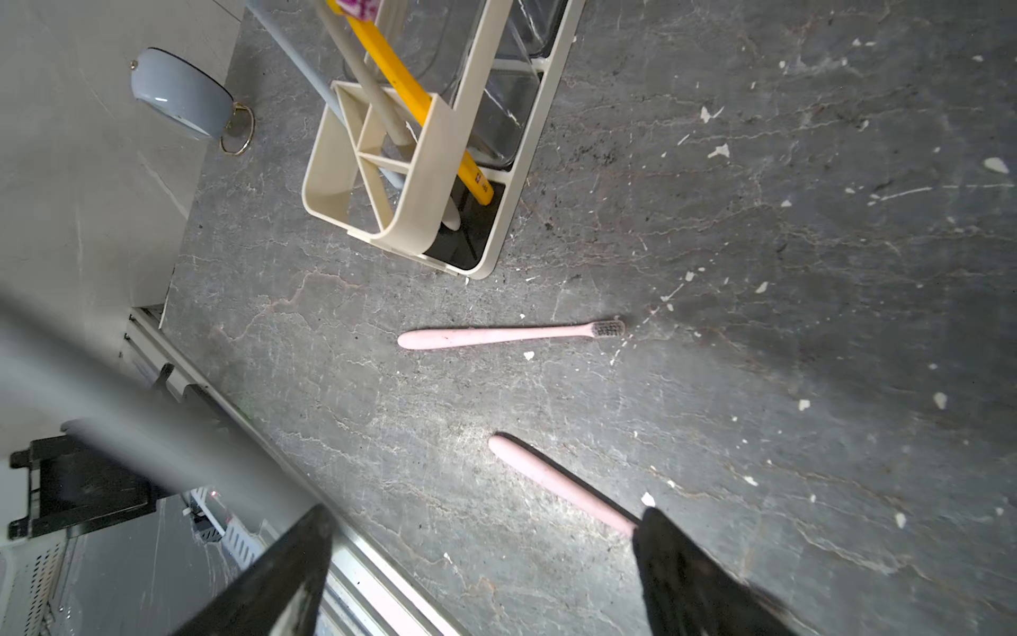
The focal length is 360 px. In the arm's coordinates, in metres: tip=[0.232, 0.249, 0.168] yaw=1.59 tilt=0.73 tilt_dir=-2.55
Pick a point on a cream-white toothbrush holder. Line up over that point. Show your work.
Cream-white toothbrush holder: at (440, 165)
Spot straight below the gripper: (596, 430)
Error right in the picture ≈ -0.056 m
Error up in the picture ≈ 0.135 m
Picture right, in the arm's axes = (cos(yaw), sin(yaw)) = (cos(1.59), sin(1.59)) = (-0.019, 1.000)
Picture up, in the arm's axes = (-sin(yaw), cos(yaw)) = (-1.000, -0.019)
Move = error right * picture right + error up * picture up = -0.056 * (-0.019, 1.000) + 0.135 * (-1.000, -0.019) = (-0.134, -0.059) m
Goal = tip + move = (0.232, 0.249) + (-0.134, -0.059) = (0.098, 0.190) m
Distance to move = sqrt((-0.134)^2 + (-0.059)^2) = 0.146 m
Lined up before the move (within 0.02 m)? 0.146 >= 0.02, so no
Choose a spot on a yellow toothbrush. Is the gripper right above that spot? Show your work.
Yellow toothbrush: at (408, 88)
Spot straight below the gripper: (596, 430)
Error right in the picture ≈ -0.057 m
Error up in the picture ≈ 0.157 m
Picture right, in the arm's axes = (cos(yaw), sin(yaw)) = (cos(1.59), sin(1.59)) = (-0.019, 1.000)
Picture up, in the arm's axes = (-sin(yaw), cos(yaw)) = (-1.000, -0.019)
Move = error right * picture right + error up * picture up = -0.057 * (-0.019, 1.000) + 0.157 * (-1.000, -0.019) = (-0.156, -0.060) m
Goal = tip + move = (0.232, 0.249) + (-0.156, -0.060) = (0.076, 0.189) m
Distance to move = sqrt((-0.156)^2 + (-0.060)^2) = 0.167 m
Lined up (within 0.02 m)? 0.167 >= 0.02, so no
